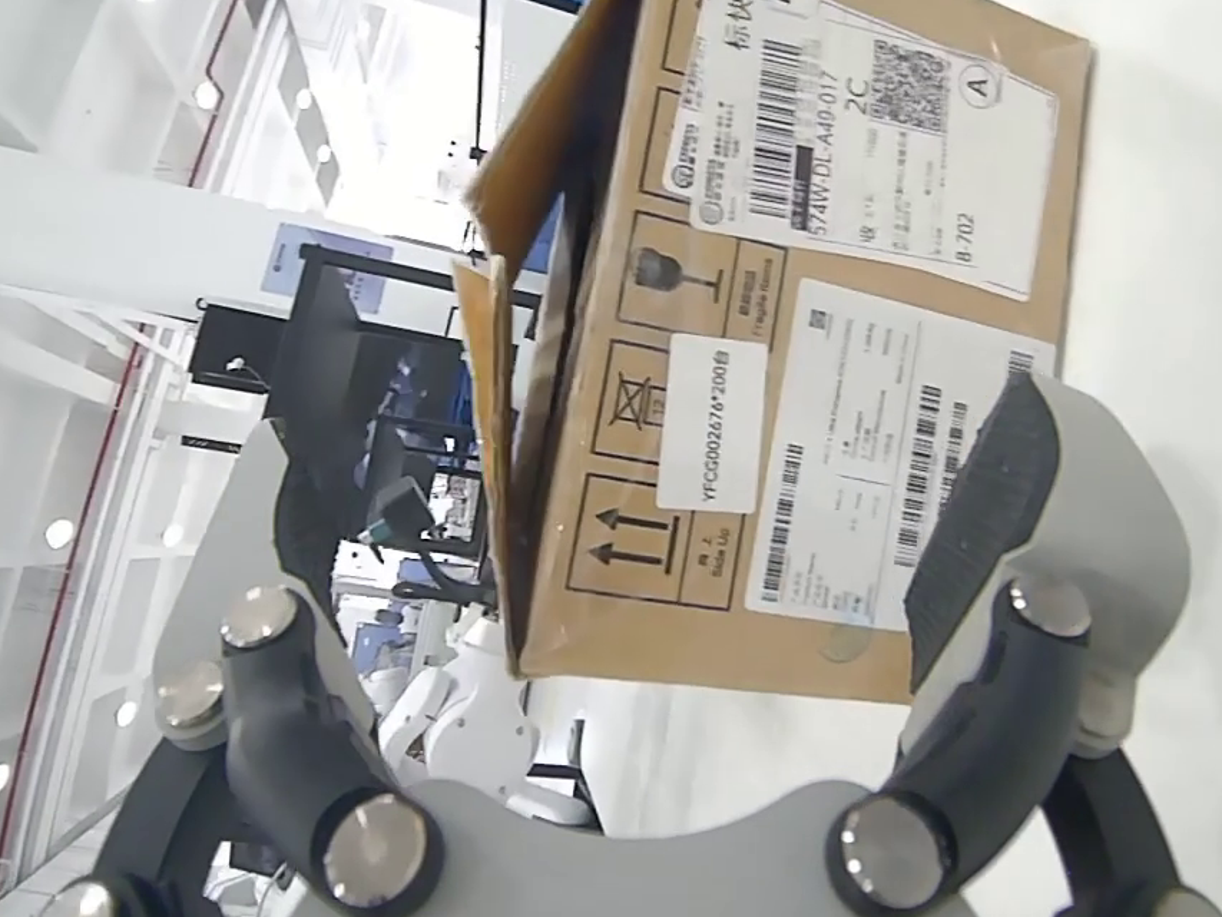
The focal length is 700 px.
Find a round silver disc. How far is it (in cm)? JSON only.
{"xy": [378, 846], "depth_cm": 5.6}
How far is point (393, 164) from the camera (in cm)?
572.2
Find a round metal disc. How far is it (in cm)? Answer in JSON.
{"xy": [888, 846], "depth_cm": 5.6}
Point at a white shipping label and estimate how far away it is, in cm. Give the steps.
Pixel: (888, 389)
Edge pixels: (852, 622), (930, 311)
Span in the image = sqrt((930 - 852)**2 + (622 - 311)**2) = 321 px
Physical span ~ 9.9 cm
Depth = focal length * physical span / span in the image = 700 * 9.9 / 321 = 21.6 cm
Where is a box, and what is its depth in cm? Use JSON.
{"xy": [767, 115], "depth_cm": 21.5}
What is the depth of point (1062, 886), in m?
0.195
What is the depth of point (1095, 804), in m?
0.077
